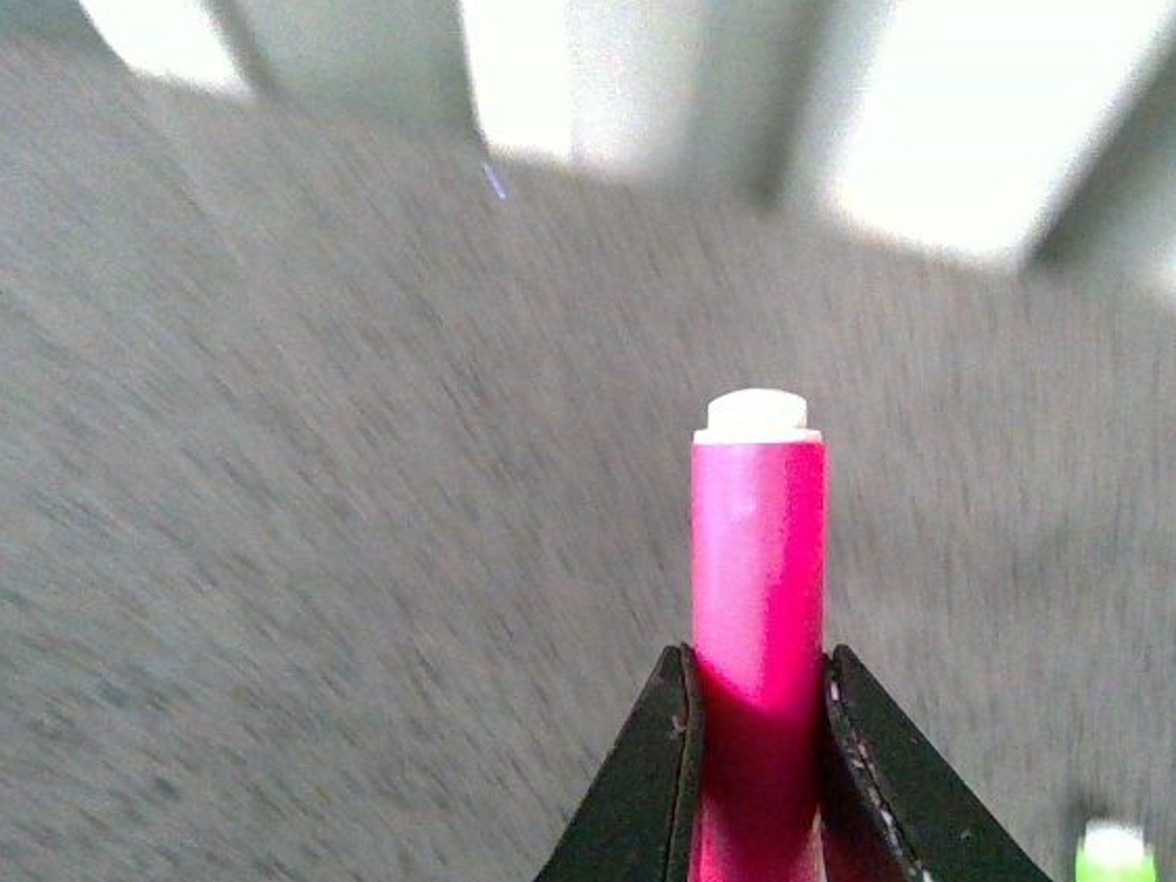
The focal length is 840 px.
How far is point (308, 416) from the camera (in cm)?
19.8
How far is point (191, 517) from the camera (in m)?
0.186
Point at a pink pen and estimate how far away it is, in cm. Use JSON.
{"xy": [759, 462], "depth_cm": 8.6}
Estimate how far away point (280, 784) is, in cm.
16.5
